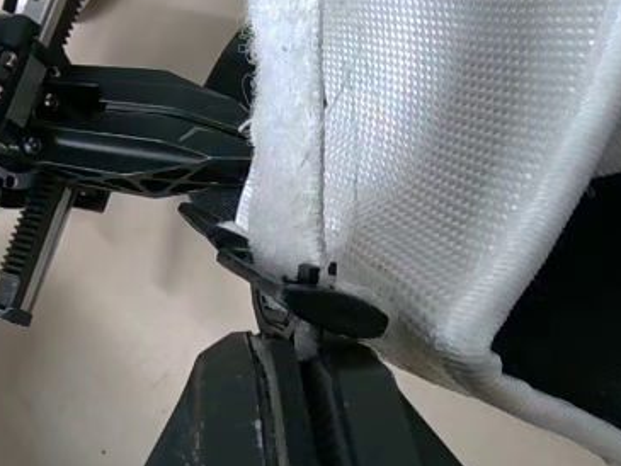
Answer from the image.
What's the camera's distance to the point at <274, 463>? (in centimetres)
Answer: Somewhere near 6.1 centimetres.
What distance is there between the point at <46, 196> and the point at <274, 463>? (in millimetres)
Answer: ~149 millimetres
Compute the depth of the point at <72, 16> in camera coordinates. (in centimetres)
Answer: Maybe 18.9 centimetres.
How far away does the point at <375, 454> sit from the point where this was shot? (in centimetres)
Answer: Depth: 6.4 centimetres.
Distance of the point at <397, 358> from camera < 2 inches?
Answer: No.
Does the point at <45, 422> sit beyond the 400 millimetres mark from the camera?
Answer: No.
